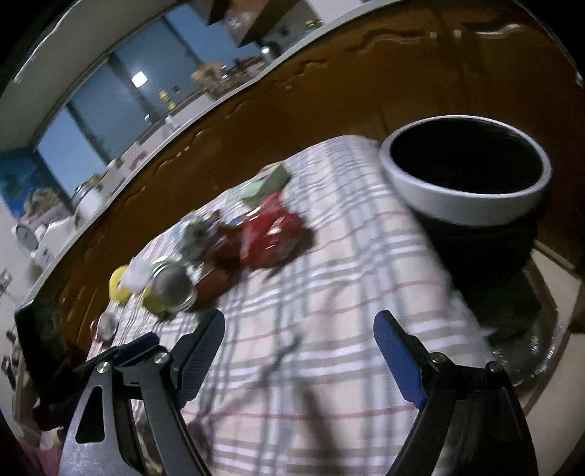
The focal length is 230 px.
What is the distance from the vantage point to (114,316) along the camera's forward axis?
399 mm

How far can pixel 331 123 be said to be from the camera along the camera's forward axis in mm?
978

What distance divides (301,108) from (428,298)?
1.249 meters

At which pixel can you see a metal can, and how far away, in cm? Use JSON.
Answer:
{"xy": [172, 289], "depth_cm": 21.0}

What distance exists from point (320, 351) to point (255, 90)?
5.192 ft

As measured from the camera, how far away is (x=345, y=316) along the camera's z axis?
0.501 feet

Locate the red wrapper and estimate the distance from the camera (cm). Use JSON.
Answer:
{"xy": [271, 234], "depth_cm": 21.5}

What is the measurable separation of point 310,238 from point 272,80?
1.292 meters

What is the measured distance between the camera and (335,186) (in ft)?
0.849

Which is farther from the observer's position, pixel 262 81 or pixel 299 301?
pixel 262 81

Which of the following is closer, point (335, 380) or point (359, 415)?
point (359, 415)

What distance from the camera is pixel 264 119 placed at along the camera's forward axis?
133.2 cm

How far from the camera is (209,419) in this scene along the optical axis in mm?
144

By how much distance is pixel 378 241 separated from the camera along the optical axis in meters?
0.175

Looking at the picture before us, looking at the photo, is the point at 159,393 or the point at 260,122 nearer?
the point at 159,393

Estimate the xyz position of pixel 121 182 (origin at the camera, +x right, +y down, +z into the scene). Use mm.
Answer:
(-1496, -596, 1438)

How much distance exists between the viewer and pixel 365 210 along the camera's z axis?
203 millimetres

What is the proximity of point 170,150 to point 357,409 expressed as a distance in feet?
5.130

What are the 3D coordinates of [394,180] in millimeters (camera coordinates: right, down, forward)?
(94, -70, 198)
